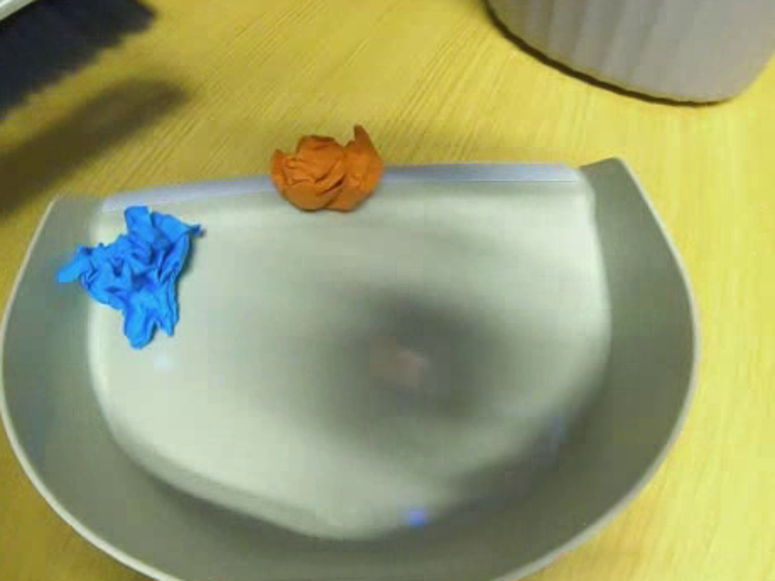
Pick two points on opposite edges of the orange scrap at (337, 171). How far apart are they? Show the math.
Real size ~ 3.6 cm
Edge pixels: (274, 184), (384, 162)
Size in the image = sqrt((384 - 274)**2 + (184 - 162)**2) = 112 px
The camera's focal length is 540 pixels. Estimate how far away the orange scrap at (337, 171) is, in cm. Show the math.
Distance = focal length * real size / size in the image = 540 * 3.6 / 112 = 17.4 cm
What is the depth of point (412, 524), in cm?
13.6
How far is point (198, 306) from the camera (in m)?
0.17
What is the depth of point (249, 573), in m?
0.12
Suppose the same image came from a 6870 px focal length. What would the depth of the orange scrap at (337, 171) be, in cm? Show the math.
Distance = focal length * real size / size in the image = 6870 * 3.6 / 112 = 220.8 cm
